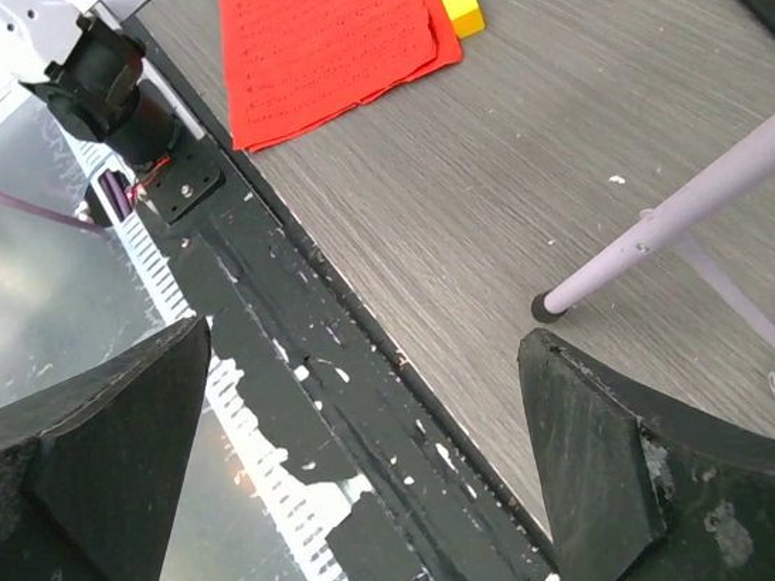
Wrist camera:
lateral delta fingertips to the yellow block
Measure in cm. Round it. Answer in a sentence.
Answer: I need to move sideways to line up with the yellow block, and the move is 8 centimetres to the right.
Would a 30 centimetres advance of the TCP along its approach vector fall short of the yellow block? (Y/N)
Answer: Y
